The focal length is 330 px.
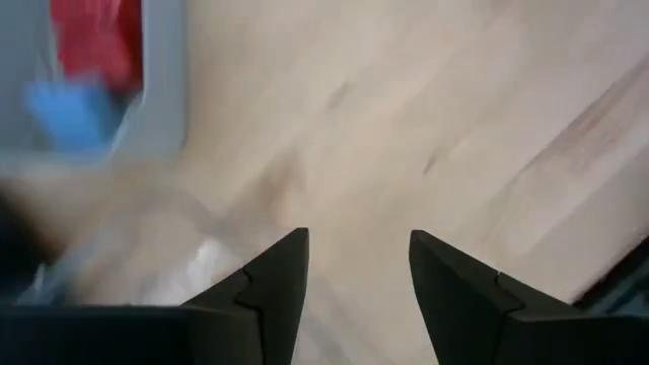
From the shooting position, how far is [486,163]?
24.4 centimetres

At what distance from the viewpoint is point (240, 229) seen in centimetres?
26.8

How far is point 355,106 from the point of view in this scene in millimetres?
255

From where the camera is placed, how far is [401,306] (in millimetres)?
254

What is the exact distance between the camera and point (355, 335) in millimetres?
259

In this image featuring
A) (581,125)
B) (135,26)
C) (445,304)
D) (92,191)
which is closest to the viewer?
(445,304)

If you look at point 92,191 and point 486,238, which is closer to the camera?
point 486,238

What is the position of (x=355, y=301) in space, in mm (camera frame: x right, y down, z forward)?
(22, 91, 258)

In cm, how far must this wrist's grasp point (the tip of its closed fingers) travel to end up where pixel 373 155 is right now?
15.3

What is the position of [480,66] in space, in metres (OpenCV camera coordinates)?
(0.114, -0.089, 0.243)

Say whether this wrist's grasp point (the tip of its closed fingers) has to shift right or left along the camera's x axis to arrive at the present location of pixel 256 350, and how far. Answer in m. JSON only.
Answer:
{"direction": "left", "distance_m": 0.022}

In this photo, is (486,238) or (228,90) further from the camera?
(228,90)

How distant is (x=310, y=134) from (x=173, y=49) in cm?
11.9

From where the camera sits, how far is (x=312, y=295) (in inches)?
10.33

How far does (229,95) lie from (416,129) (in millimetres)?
151

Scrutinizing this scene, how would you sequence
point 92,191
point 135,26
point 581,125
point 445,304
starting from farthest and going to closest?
point 92,191 → point 135,26 → point 581,125 → point 445,304

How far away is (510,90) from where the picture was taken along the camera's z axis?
241mm

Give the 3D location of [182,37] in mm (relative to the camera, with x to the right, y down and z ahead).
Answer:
(-114, -116, 254)

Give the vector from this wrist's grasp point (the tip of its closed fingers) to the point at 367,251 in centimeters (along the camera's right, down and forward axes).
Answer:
(2.1, 3.3, 14.7)

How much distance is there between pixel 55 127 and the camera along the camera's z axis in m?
0.246

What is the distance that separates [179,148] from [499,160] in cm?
25.3

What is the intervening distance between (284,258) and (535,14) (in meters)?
0.267

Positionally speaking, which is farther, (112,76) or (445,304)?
(112,76)

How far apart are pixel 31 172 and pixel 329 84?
27.7 centimetres

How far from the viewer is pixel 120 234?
11.10 inches

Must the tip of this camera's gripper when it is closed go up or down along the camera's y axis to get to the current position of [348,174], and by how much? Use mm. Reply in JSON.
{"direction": "up", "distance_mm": 28}

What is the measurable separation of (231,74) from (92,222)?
0.178 m
